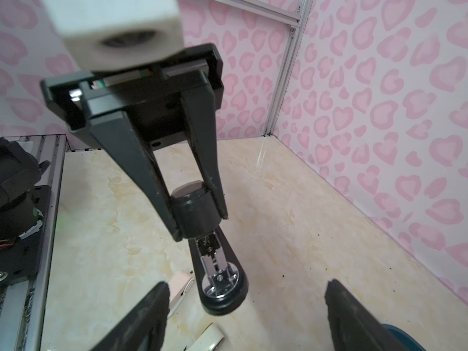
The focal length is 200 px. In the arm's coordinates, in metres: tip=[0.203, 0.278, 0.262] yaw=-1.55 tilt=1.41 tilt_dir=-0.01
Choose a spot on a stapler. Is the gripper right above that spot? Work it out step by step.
Stapler: at (219, 276)
Spot straight below the gripper: below the image
Error right in the image ≈ -0.009 m
Error up in the image ≈ 0.024 m
Image right, in the arm's axes = (cos(yaw), sin(yaw)) = (cos(-1.55), sin(-1.55)) = (0.021, -1.000)
Image up, in the arm's axes = (-sin(yaw), cos(yaw)) = (1.000, 0.021)
Move = error right × image right + error up × image up = -0.009 × (0.021, -1.000) + 0.024 × (1.000, 0.021) = (0.024, 0.010) m
New position = tip + move = (0.203, 0.278) + (0.024, 0.010) = (0.227, 0.288) m
Length of the move = √(0.024² + 0.010²) = 0.026 m
Lined up (within 0.02 m)? 0.026 ≥ 0.02, so no
